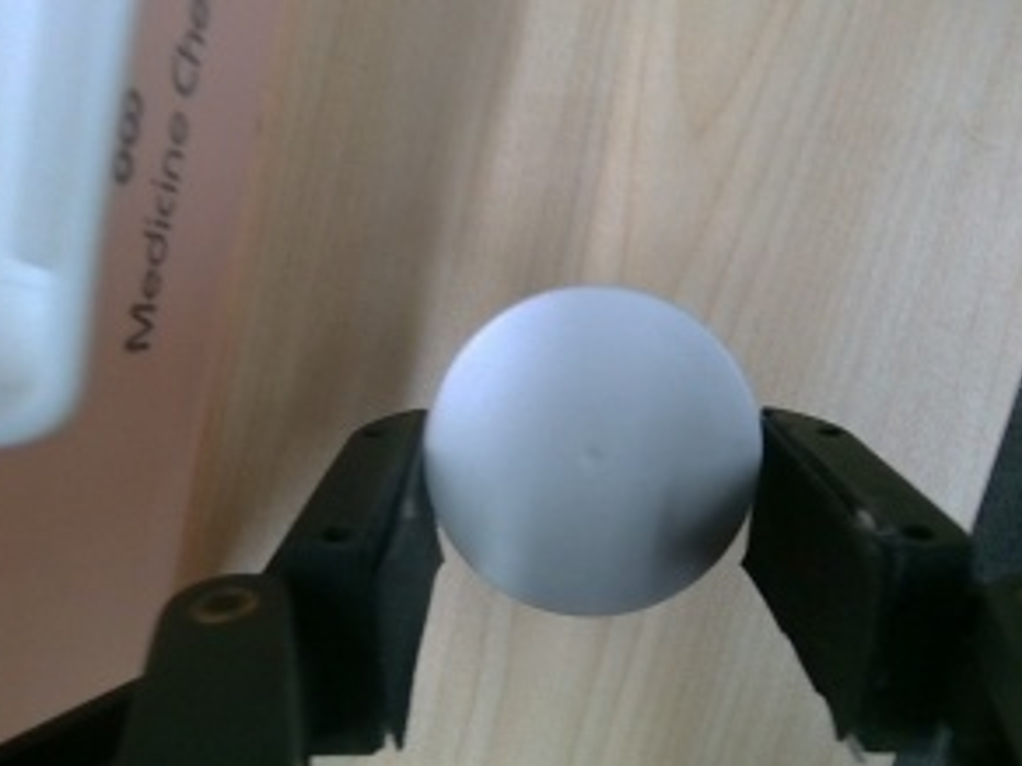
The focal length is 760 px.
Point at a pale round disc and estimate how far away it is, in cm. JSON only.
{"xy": [589, 435], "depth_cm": 9.0}
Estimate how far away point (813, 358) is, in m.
0.14
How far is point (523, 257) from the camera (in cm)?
14.2
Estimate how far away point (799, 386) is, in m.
0.14
